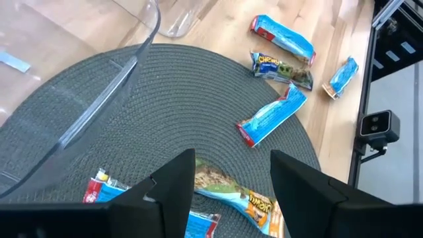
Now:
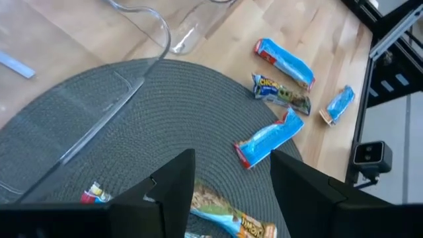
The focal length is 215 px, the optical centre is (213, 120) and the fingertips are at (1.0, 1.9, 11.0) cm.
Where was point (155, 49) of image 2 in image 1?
[146, 33]
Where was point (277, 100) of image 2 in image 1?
[277, 77]
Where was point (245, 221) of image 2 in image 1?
[253, 198]
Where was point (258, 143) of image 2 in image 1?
[260, 120]
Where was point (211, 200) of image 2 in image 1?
[217, 179]
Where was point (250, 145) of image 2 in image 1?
[252, 124]
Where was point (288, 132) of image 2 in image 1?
[291, 108]
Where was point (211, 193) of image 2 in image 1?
[216, 172]
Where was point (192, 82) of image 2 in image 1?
[189, 65]
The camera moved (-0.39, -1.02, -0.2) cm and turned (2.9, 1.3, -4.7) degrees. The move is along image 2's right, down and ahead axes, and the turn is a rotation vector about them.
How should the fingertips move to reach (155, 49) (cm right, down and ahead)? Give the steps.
Same point in image 1: (146, 33)
Lens distortion: small
With the camera's turn undone = (146, 33) rotated by (-2.9, -1.3, 4.7) degrees = (149, 40)
Parallax in y = 40 - 49 = -9 px, too small to triangulate
Depth by eye: about 27.4 cm
Right of the camera = (x - centre x) * depth / focal length = (155 - 213) * 27.4 / 215 = -7.4 cm
Down from the camera = (y - centre y) * depth / focal length = (49 - 120) * 27.4 / 215 = -9.0 cm
Offset = (right, down, depth) - fingertips = (-7.4, -9.0, 27.4) - (1.0, 1.9, 11.0) = (-8.4, -10.9, 16.4) cm
Would closing now pinch that exact spot? no
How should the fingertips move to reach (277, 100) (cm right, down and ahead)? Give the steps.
Same point in image 1: (277, 77)
Lens distortion: small
With the camera's turn undone = (277, 77) rotated by (-2.9, -1.3, 4.7) degrees = (274, 94)
Parallax in y = 94 - 100 = -6 px, too small to triangulate
Depth by eye: about 32.7 cm
Right of the camera = (x - centre x) * depth / focal length = (277 - 213) * 32.7 / 215 = 9.7 cm
Down from the camera = (y - centre y) * depth / focal length = (100 - 120) * 32.7 / 215 = -3.0 cm
Offset = (right, down, depth) - fingertips = (9.7, -3.0, 32.7) - (1.0, 1.9, 11.0) = (8.7, -4.9, 21.7) cm
Would closing now pinch that exact spot? no
